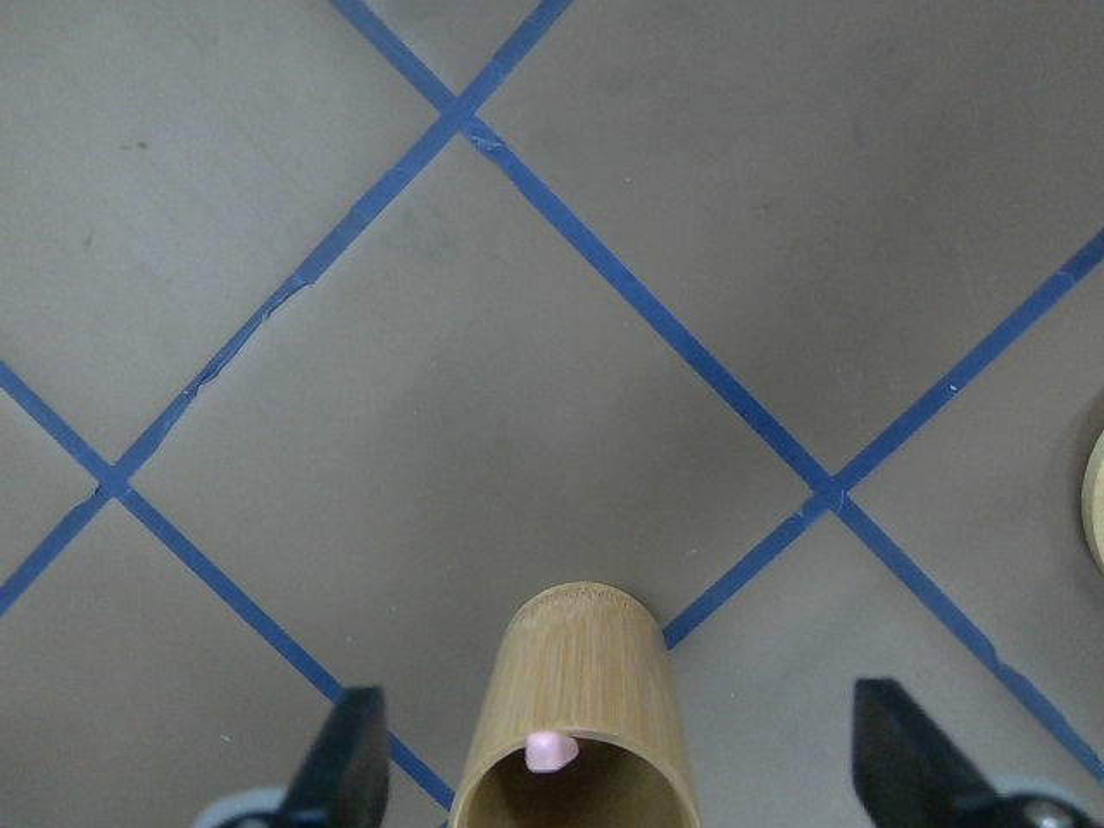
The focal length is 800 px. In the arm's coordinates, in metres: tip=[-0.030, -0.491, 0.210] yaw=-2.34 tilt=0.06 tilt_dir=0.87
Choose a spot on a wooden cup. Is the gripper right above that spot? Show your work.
Wooden cup: at (580, 668)
Spot straight below the gripper: (610, 495)
Error right in the picture ≈ -0.011 m
Error up in the picture ≈ -0.046 m
Picture right, in the arm's axes = (cos(yaw), sin(yaw)) = (cos(-2.34), sin(-2.34)) = (-0.696, -0.718)
Picture up, in the arm's axes = (-sin(yaw), cos(yaw)) = (0.718, -0.696)
Move = error right × picture right + error up × picture up = -0.011 × (-0.696, -0.718) + (-0.046) × (0.718, -0.696) = (-0.025, 0.040) m
Goal = tip + move = (-0.030, -0.491) + (-0.025, 0.040) = (-0.055, -0.451) m
Distance to move = √((-0.025)² + 0.040²) = 0.047 m
Lined up (within 0.02 m)? 0.047 ≥ 0.02, so no
